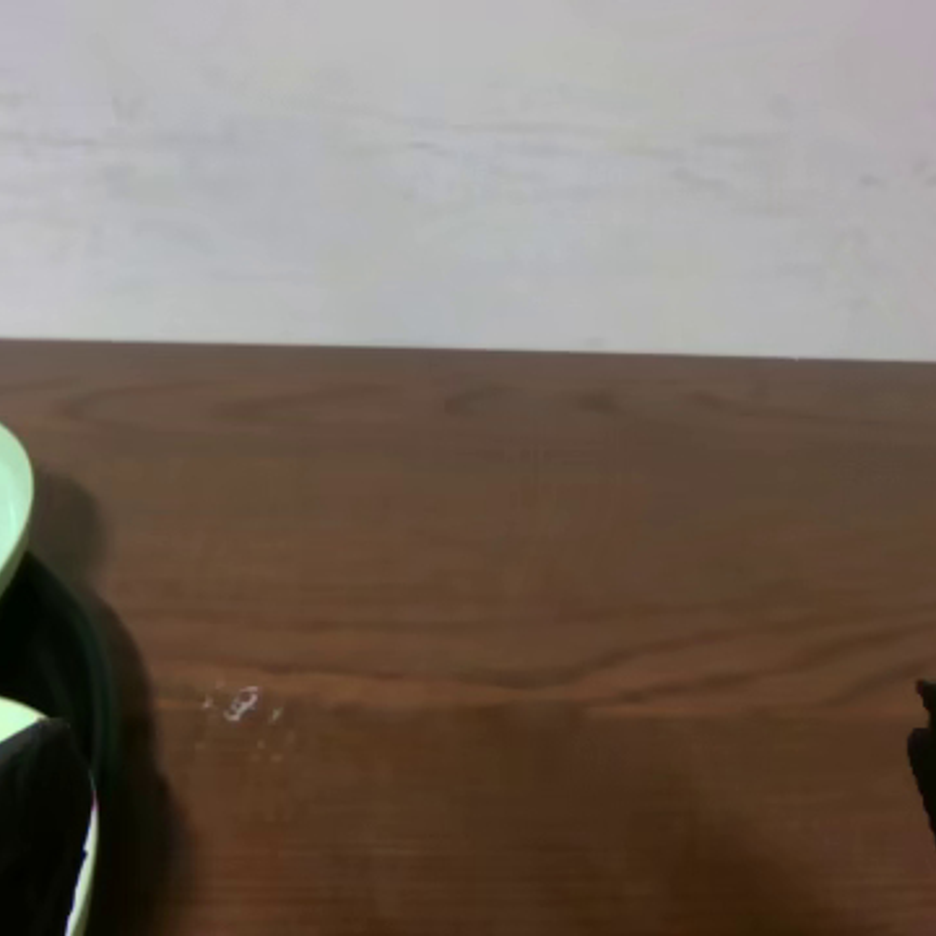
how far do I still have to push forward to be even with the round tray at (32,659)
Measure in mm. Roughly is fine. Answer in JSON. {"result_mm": 196}
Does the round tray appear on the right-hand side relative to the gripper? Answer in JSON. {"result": false}
